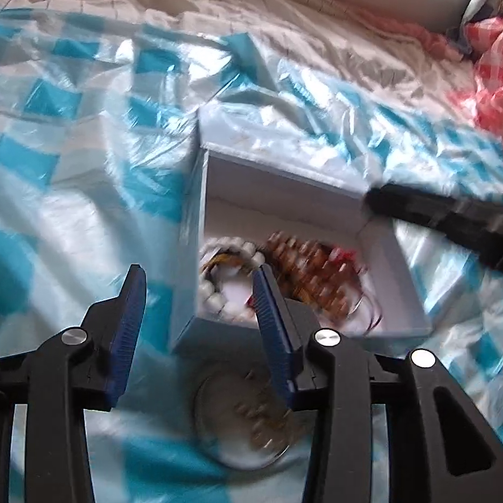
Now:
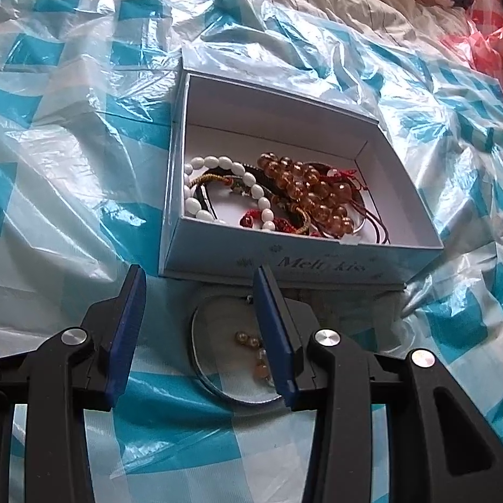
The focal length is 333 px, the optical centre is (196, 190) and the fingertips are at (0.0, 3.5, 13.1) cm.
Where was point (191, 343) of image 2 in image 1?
[195, 414]
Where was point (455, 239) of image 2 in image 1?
[445, 313]
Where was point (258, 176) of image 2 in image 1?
[265, 257]
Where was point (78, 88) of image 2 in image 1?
[96, 151]
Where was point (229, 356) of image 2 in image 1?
[228, 424]
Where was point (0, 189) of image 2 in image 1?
[23, 266]
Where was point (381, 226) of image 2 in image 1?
[376, 304]
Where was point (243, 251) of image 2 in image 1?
[250, 340]
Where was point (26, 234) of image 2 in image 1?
[50, 314]
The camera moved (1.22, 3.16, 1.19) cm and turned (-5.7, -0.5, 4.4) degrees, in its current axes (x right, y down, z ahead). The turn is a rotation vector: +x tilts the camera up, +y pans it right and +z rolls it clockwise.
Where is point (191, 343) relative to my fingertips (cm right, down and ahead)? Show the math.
Match in image 1: (195, 414)
Lens distortion: too large to triangulate
Depth by eye ≈ 15.4 cm
Right of the camera ≈ -0.3 cm
Down from the camera ≈ 7.7 cm
From the fingertips = (right, down, depth) - fingertips = (-0.3, 7.7, 15.4) - (0.0, 3.5, 13.1) = (-0.3, 4.2, 2.3) cm
If I closed now, would that point be between the fingertips? no
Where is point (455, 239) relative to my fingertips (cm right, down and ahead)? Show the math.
Match in image 1: (445, 313)
Lens distortion: too large to triangulate
Depth by eye ≈ 23.0 cm
Right of the camera ≈ 23.3 cm
Down from the camera ≈ 4.4 cm
From the fingertips = (right, down, depth) - fingertips = (23.3, 4.4, 23.0) - (0.0, 3.5, 13.1) = (23.3, 0.9, 9.9) cm
If I closed now, would that point be between the fingertips? no
